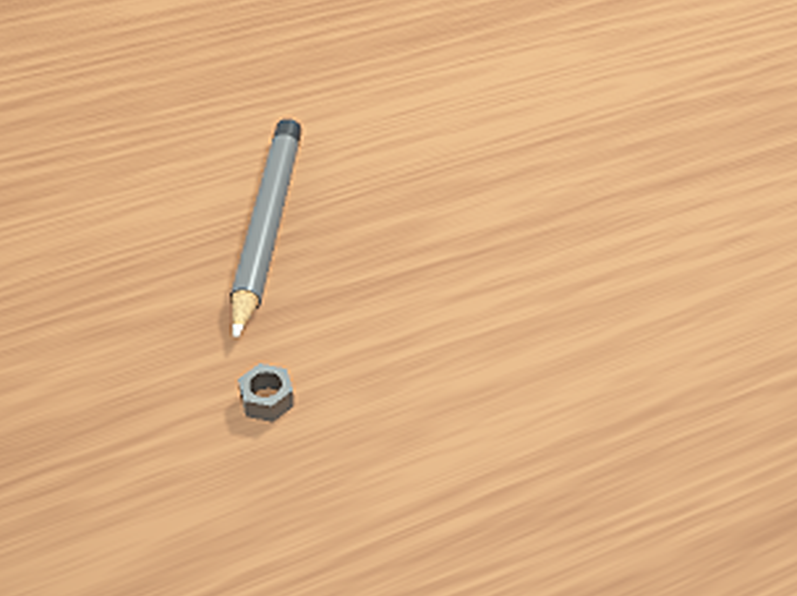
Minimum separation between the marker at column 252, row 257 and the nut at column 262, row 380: 0.017 meters
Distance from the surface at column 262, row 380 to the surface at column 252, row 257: 0.053 meters
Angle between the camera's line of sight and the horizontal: 45 deg
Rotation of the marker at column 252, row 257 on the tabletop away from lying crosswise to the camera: 86 deg
